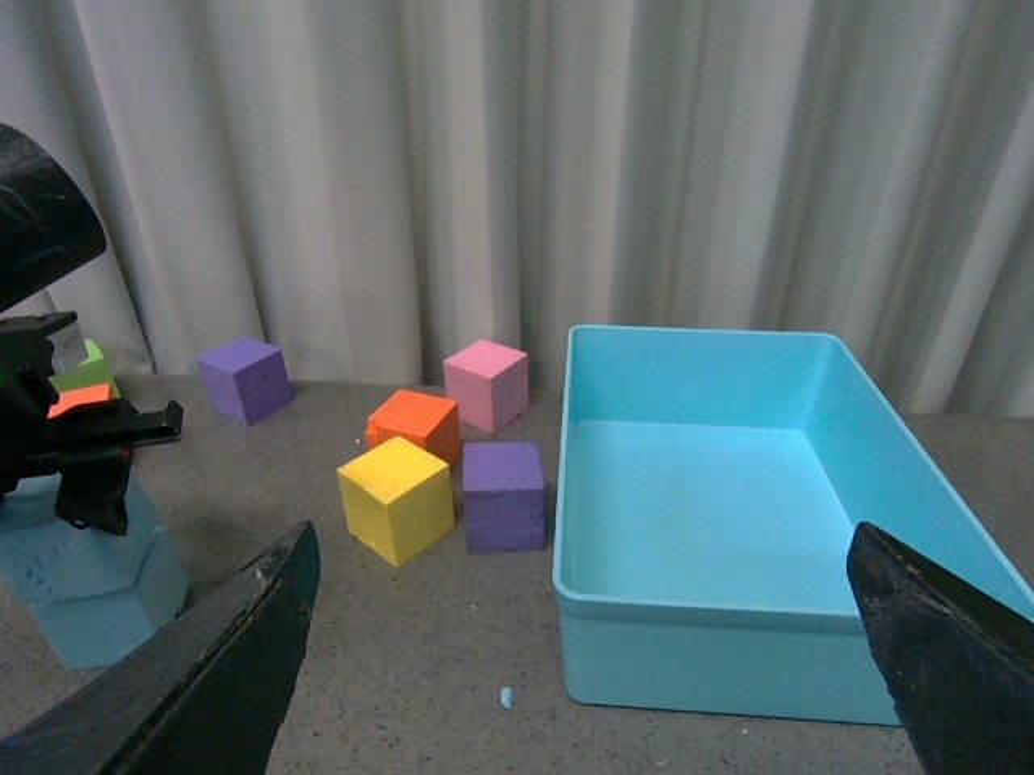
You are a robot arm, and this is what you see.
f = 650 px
> Please, the length of the purple block @ x=504, y=485? (in cm)
My estimate is 8.1 cm.
> How much jaw opening does the purple block @ x=504, y=485 require? (in cm)
Just about 5.7 cm.
> Give me the range from the camera to the smooth blue block @ x=94, y=630. (in cm)
The smooth blue block @ x=94, y=630 sits about 38.4 cm away.
